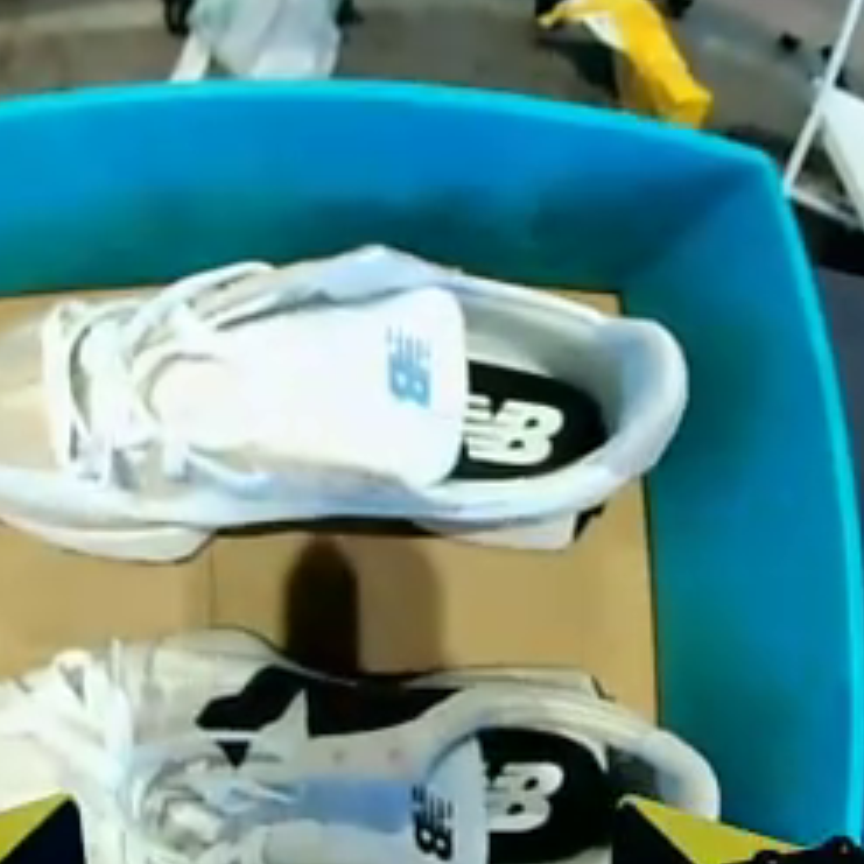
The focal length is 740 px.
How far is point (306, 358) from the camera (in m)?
0.229
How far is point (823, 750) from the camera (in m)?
0.221
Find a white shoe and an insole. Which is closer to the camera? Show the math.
White shoe: pixel (376, 383), depth ≈ 22.6 cm
Insole: pixel (529, 425), depth ≈ 29.8 cm
Compare the depths: 22.6 < 29.8
Closer: white shoe
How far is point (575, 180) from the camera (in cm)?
25.4
